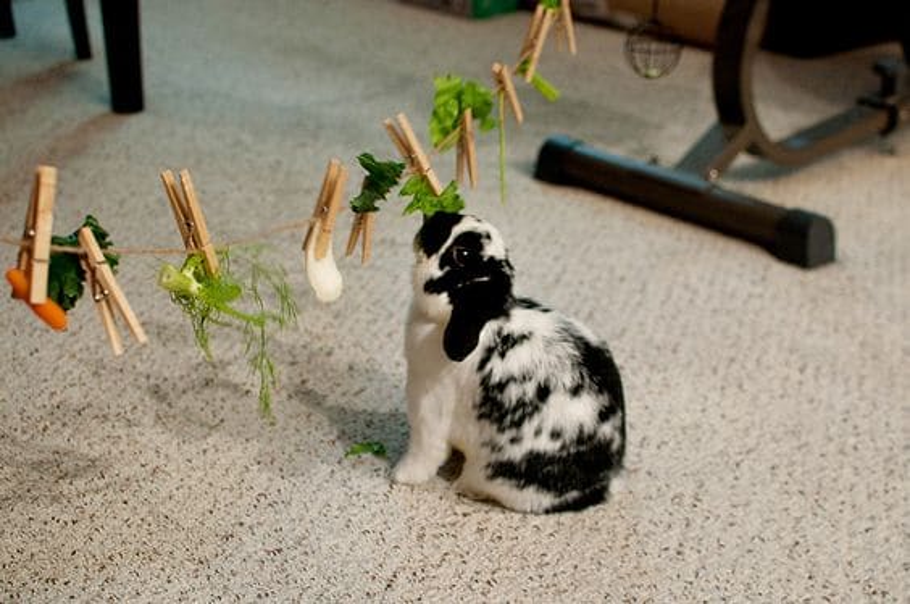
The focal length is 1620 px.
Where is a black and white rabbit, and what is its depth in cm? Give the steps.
Location: (505, 381)
Endpoints: (421, 230), (573, 507)
Apparent size = sqrt((573 - 421)^2 + (507 - 230)^2) = 316 px
Physical size ≈ 23.5 cm
Distance = focal length * physical size / apparent size = 1620 * 23.5 / 316 = 120.5 cm
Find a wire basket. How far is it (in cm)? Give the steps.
Location: (652, 50)
Endpoints: (633, 29), (672, 70)
Apparent size = sqrt((672 - 633)^2 + (70 - 29)^2) = 57 px
Physical size ≈ 6.9 cm
Distance = focal length * physical size / apparent size = 1620 * 6.9 / 57 = 196.1 cm
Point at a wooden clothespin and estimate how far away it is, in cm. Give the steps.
Location: (39, 234)
Endpoints: (33, 302), (44, 167)
Apparent size = sqrt((44 - 33)^2 + (302 - 167)^2) = 135 px
Physical size ≈ 8.1 cm
Distance = focal length * physical size / apparent size = 1620 * 8.1 / 135 = 97.2 cm
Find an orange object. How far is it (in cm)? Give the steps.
Location: (37, 309)
Endpoints: (7, 272), (65, 328)
Apparent size = sqrt((65 - 7)^2 + (328 - 272)^2) = 81 px
Physical size ≈ 5.0 cm
Distance = focal length * physical size / apparent size = 1620 * 5.0 / 81 = 100.0 cm
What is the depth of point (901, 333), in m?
1.59
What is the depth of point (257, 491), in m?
1.26
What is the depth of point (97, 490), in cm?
124.7
